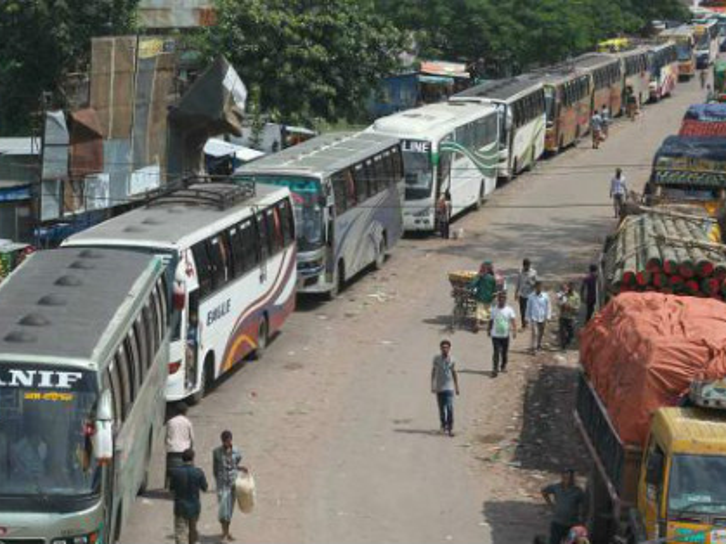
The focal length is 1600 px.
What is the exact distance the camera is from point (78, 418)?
1435 centimetres

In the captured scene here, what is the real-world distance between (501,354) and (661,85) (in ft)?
170

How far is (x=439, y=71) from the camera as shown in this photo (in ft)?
194

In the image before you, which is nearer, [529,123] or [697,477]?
[697,477]

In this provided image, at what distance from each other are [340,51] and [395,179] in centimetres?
1346

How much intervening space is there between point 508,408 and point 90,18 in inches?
983

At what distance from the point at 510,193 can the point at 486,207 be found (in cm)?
276

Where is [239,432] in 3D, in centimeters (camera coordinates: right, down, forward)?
(-168, 219, 2181)

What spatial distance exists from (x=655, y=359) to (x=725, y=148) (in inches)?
912

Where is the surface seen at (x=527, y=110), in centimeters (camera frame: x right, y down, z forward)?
(495, -488, 4806)

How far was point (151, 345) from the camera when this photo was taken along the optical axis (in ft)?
60.9

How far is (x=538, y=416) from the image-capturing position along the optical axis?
23.4 m

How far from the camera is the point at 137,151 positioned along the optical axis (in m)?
35.8

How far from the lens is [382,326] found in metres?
29.1

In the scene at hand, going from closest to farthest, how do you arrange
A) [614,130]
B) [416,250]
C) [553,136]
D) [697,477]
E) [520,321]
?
[697,477] → [520,321] → [416,250] → [553,136] → [614,130]

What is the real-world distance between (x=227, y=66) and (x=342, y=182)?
7.43m

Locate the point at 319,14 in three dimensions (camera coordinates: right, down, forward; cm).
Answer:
(-129, -763, 4738)

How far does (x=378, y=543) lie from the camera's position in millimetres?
17359

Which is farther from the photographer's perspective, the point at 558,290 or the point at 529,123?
the point at 529,123

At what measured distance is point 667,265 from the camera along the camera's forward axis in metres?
21.2

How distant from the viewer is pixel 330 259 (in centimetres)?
3013

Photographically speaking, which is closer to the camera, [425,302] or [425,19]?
[425,302]

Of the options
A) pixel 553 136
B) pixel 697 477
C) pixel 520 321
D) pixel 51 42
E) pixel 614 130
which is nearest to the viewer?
pixel 697 477
